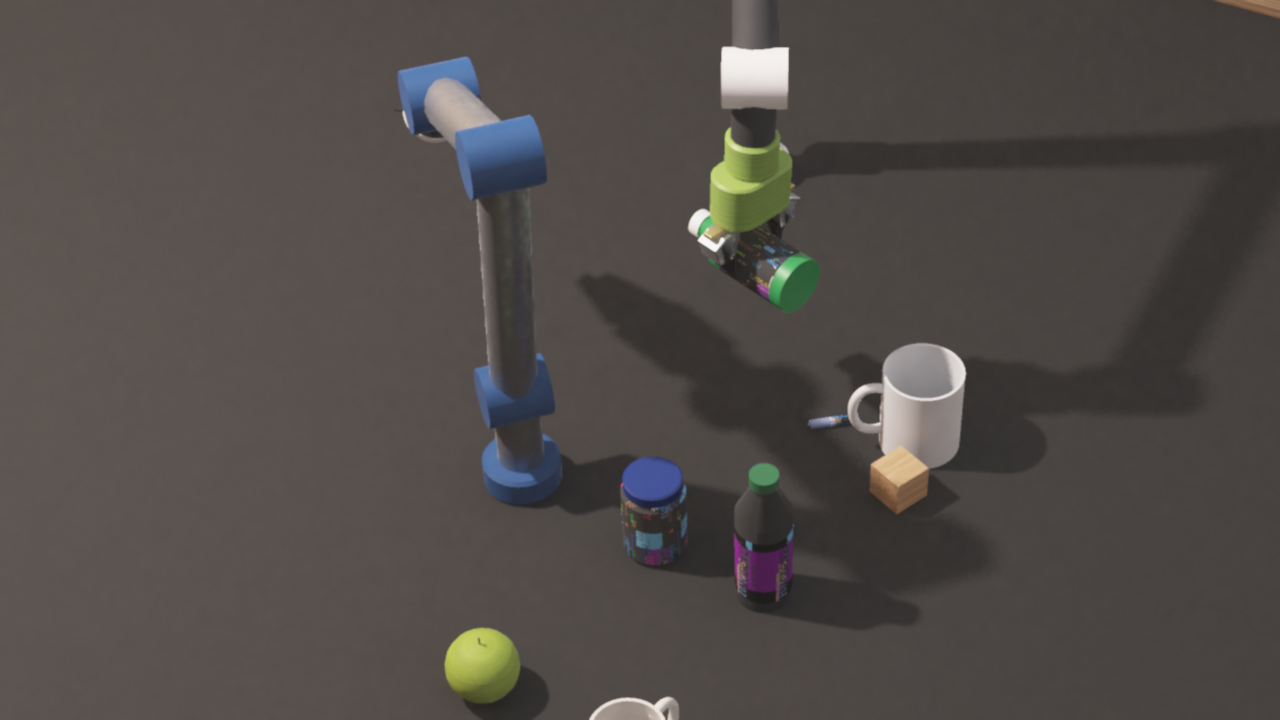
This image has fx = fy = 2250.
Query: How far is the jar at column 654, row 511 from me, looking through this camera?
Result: Maybe 7.6 feet.
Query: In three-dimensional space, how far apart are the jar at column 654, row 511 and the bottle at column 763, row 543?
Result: Somewhere around 0.4 feet.
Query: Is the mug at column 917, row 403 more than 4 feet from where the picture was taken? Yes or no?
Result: Yes.
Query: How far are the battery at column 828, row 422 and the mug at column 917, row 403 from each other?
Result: About 0.5 feet.
